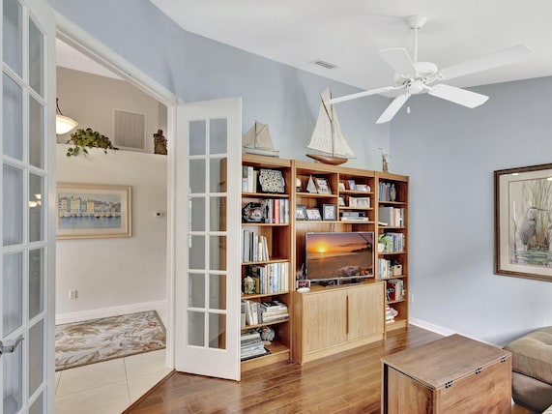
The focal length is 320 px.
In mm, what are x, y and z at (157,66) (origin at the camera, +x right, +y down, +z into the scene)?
(-931, -1103, 2503)

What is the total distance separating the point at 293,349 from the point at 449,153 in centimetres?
280

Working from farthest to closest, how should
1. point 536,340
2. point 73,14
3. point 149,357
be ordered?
point 149,357 → point 536,340 → point 73,14

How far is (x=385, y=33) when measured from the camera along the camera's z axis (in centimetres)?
264

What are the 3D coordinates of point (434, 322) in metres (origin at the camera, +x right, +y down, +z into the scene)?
(1.92, 1.39, 3.82)

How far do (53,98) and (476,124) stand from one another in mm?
3793

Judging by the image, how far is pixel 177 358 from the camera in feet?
9.06

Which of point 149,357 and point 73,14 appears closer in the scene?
point 73,14

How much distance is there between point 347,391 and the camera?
99.6 inches

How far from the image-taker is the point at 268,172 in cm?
304

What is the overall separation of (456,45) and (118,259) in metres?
4.57

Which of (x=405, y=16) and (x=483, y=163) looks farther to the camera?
(x=483, y=163)

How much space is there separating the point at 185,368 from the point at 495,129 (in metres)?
3.83

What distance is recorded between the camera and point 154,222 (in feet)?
15.2

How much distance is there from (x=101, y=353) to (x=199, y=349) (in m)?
1.13

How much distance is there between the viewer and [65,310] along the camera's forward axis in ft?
13.1

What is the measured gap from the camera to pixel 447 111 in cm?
371

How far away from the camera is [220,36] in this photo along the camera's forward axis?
2904 millimetres

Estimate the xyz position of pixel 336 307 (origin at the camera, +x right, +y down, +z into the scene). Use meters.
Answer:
(0.61, 1.00, 3.18)

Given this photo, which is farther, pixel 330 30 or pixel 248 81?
pixel 248 81

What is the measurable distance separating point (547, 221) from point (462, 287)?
3.54 ft

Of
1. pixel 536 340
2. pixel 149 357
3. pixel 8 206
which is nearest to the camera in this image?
pixel 8 206

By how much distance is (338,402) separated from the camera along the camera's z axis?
2368 millimetres
